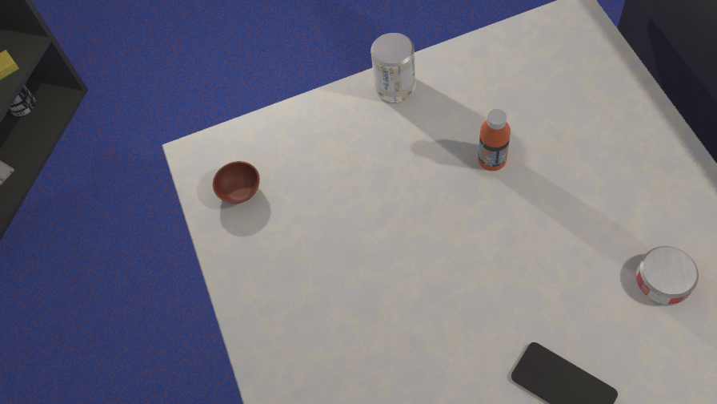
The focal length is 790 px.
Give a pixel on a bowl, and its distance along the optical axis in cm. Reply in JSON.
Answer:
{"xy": [236, 182], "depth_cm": 136.8}

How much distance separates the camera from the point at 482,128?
4.172ft

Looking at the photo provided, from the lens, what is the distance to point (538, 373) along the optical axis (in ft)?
3.807

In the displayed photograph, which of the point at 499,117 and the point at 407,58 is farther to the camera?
the point at 407,58

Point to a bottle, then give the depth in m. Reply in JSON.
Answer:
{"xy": [494, 141], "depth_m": 1.262}

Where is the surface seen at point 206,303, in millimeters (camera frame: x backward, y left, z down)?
(-1985, 380, 254)

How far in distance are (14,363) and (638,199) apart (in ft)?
4.982

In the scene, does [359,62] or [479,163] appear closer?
[479,163]

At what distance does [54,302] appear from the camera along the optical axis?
2.023m

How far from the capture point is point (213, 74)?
233.3cm

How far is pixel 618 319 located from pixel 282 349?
0.513 m

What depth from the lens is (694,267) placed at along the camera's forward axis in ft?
3.902

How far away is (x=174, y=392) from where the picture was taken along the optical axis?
1883mm

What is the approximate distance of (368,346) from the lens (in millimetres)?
1211

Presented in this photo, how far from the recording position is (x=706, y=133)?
1503 mm

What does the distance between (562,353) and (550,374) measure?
0.135 ft

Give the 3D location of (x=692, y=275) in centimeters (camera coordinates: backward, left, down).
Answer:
(-118.4, -49.9, 10.9)

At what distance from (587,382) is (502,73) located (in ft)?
1.889

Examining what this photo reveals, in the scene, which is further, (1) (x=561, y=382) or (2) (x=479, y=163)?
(2) (x=479, y=163)

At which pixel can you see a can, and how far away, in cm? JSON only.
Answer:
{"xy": [394, 66], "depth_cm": 133.0}
